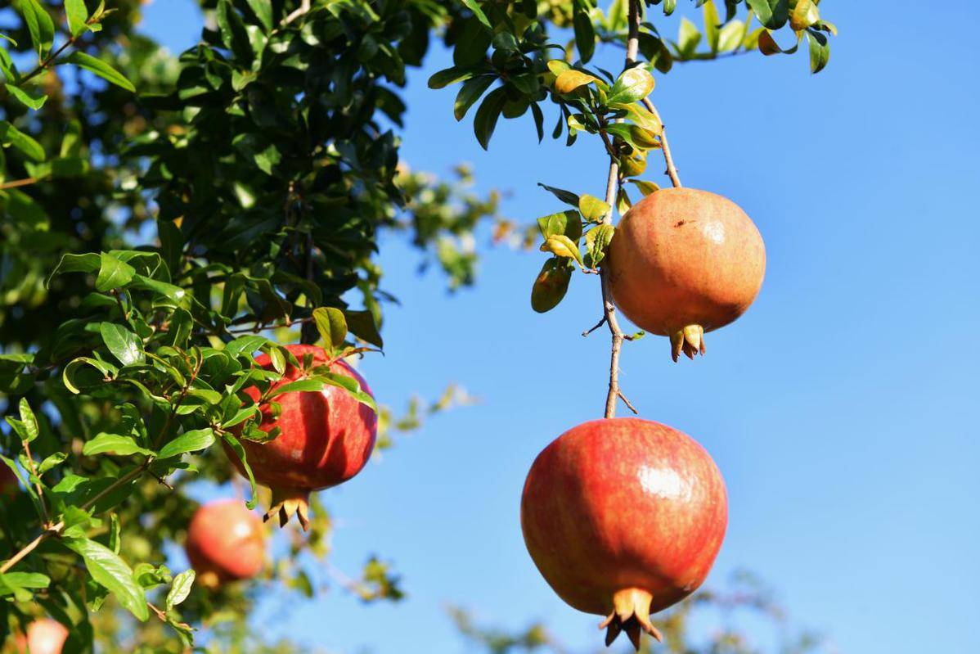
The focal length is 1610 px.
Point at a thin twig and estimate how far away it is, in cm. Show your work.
Pixel: (664, 144)
Edges: (649, 98), (678, 187)
Apparent size = √((678 − 649)² + (187 − 98)²) = 94 px
Physical size ≈ 5.3 cm
Distance = focal length × physical size ÷ apparent size = 1610 × 5.3 ÷ 94 = 90.8 cm
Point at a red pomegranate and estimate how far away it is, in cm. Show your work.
Pixel: (311, 437)
Edges: (280, 524), (340, 361)
Apparent size = √((340 − 280)² + (524 − 361)²) = 174 px
Physical size ≈ 10.0 cm
Distance = focal length × physical size ÷ apparent size = 1610 × 10.0 ÷ 174 = 92.5 cm
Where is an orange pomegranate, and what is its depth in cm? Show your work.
Pixel: (685, 265)
Edges: (649, 331), (721, 196)
Apparent size = √((721 − 649)² + (331 − 196)²) = 153 px
Physical size ≈ 8.1 cm
Distance = focal length × physical size ÷ apparent size = 1610 × 8.1 ÷ 153 = 85.2 cm
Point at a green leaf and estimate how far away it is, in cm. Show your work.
Pixel: (110, 575)
Edges: (77, 538), (149, 615)
Apparent size = √((149 − 77)² + (615 − 538)²) = 105 px
Physical size ≈ 5.3 cm
Distance = focal length × physical size ÷ apparent size = 1610 × 5.3 ÷ 105 = 81.3 cm
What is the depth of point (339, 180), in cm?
114.3
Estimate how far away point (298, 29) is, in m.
1.13
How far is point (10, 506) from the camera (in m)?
1.09
